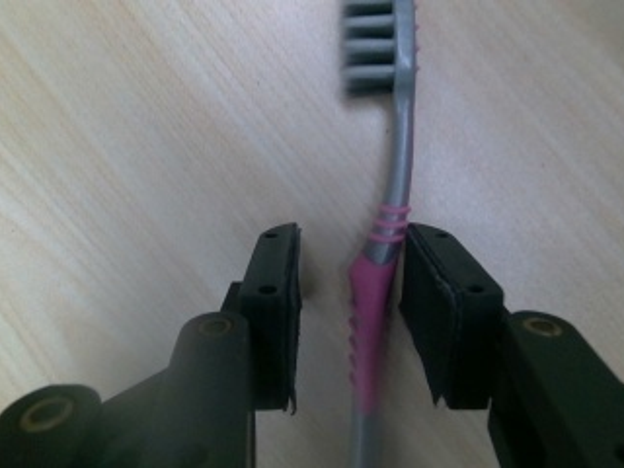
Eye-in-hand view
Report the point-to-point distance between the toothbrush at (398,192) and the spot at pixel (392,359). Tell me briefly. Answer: My estimate is 0.048 meters.
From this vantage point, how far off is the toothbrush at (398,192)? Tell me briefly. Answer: About 0.091 meters from the camera.
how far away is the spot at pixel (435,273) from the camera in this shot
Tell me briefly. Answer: Close to 0.074 meters.
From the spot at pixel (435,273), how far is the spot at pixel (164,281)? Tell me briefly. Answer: I get 0.074 meters.
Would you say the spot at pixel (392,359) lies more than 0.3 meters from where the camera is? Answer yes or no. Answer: No
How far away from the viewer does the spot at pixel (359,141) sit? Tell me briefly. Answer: Somewhere near 0.110 meters.
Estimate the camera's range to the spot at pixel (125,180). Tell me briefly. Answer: It's about 0.113 meters away.
